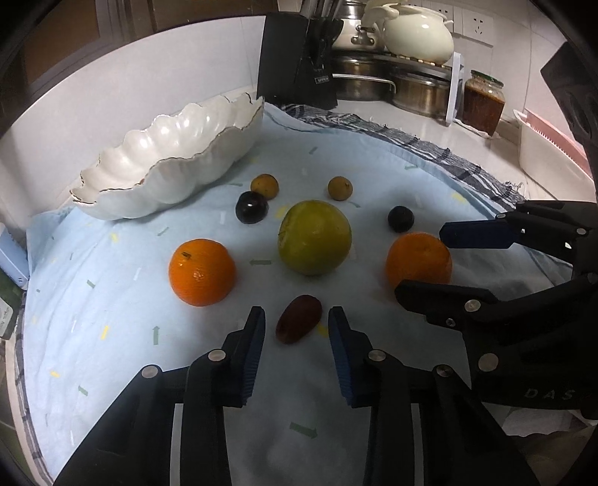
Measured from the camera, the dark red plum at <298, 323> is 120 millimeters away.
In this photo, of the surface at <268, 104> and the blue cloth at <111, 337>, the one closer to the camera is the blue cloth at <111, 337>.
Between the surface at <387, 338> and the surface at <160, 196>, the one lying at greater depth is the surface at <160, 196>.
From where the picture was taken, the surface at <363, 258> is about 155 millimeters away.
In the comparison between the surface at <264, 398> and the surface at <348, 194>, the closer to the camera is the surface at <264, 398>.
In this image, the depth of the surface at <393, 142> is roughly 277 millimeters.
